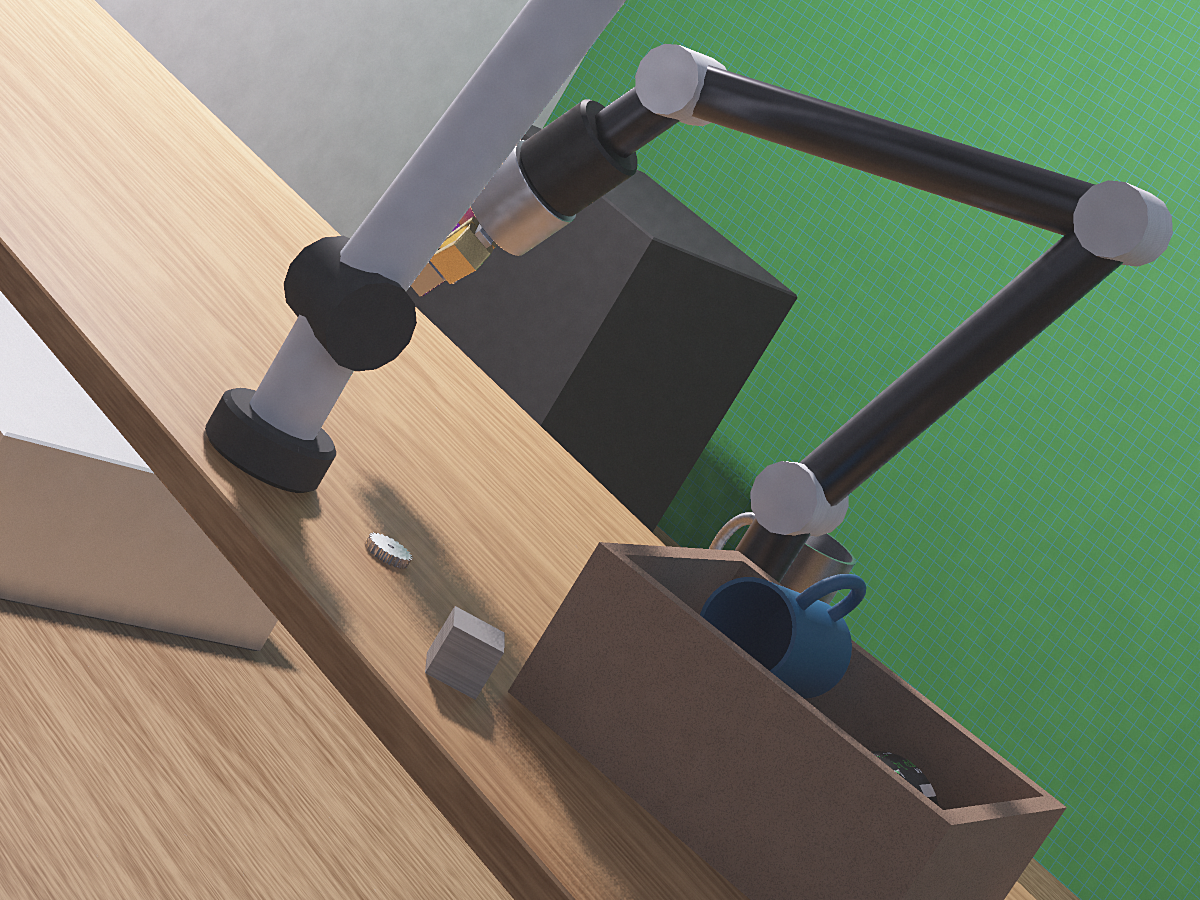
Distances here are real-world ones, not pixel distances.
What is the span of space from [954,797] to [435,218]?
53.1 cm

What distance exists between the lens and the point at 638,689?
1738 mm

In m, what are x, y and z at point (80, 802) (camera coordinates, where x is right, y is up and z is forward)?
(-0.621, -0.421, 3.232)

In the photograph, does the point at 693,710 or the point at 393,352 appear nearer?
the point at 693,710

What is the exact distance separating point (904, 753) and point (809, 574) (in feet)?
0.90

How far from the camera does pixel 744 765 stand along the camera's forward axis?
1.70m

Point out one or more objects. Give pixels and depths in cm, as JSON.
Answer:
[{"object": "block", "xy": [465, 653], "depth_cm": 173.1}, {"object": "mug", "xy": [769, 628], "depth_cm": 185.4}]

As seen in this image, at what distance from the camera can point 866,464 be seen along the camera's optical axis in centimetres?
194.2

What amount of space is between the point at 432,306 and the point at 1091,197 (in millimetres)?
3262

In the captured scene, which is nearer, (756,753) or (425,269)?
(756,753)

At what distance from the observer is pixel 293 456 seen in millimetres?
1891

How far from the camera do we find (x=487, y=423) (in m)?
2.37

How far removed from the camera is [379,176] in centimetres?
593.3

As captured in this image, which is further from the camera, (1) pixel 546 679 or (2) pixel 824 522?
(2) pixel 824 522

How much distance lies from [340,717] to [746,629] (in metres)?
2.14

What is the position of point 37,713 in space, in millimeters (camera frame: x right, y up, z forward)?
(-703, -329, 3382)

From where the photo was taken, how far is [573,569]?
2.11m

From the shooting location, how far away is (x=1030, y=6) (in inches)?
213.58
